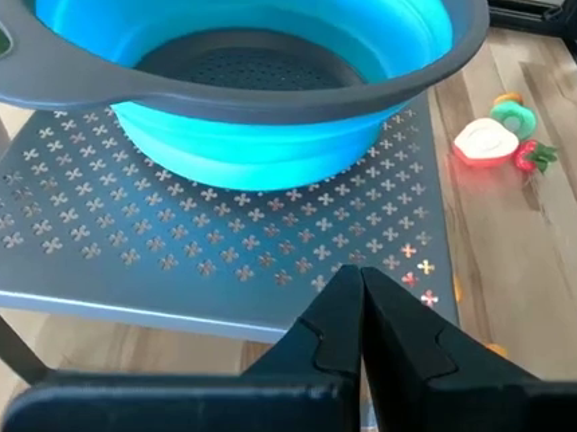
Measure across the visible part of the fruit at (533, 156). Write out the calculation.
Real span ~ 3.7 cm
Endpoints: (517, 150), (549, 163)
Span in pixels = sqrt((549 - 517)**2 + (163 - 150)**2) = 35 px
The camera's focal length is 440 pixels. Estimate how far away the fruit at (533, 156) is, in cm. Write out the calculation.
Distance = focal length * real span / span in pixels = 440 * 3.7 / 35 = 46.5 cm
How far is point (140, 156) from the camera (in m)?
0.227
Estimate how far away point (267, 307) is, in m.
0.185
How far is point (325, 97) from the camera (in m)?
0.143
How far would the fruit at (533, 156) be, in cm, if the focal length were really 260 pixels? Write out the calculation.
Distance = focal length * real span / span in pixels = 260 * 3.7 / 35 = 27.5 cm
